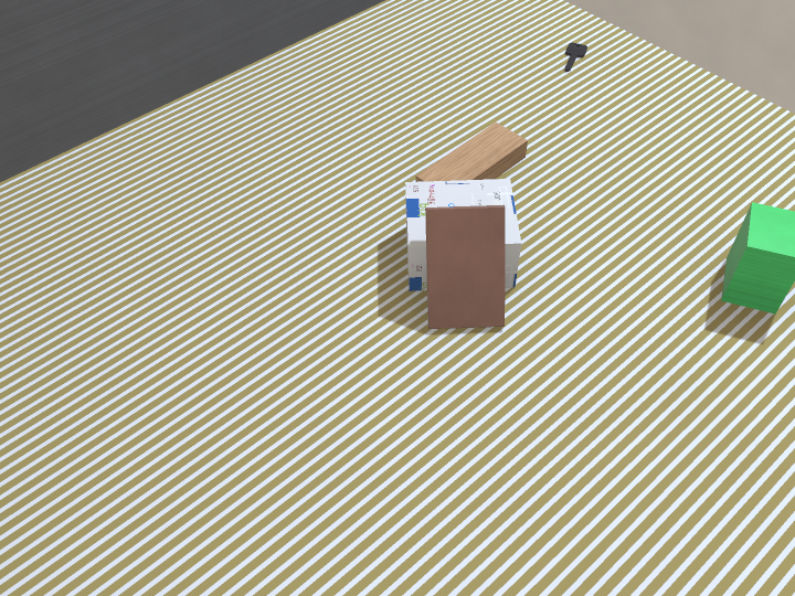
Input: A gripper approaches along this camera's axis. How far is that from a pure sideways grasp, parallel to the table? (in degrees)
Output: 50 deg.
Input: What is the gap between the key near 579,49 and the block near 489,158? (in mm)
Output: 133 mm.
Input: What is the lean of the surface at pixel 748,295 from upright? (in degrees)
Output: 0 deg.
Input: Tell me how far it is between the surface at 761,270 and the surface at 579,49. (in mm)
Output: 355 mm.
